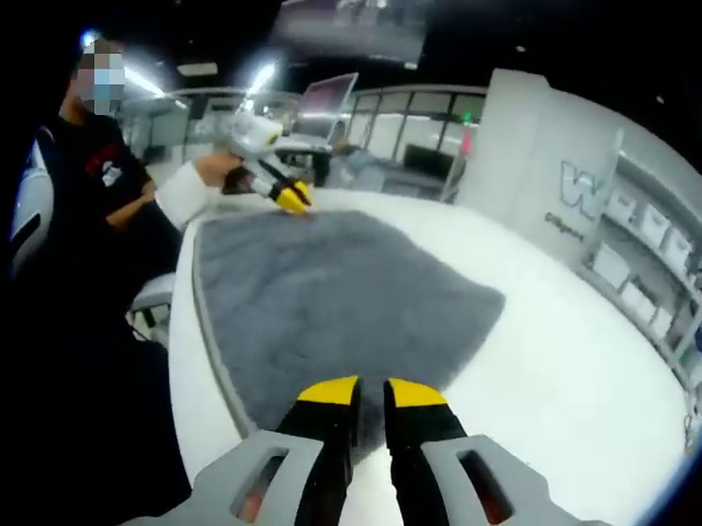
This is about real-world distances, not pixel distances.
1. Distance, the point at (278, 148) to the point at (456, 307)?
56.8 cm
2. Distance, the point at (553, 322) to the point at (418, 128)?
420.5 cm
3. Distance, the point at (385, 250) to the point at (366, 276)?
7.6 cm
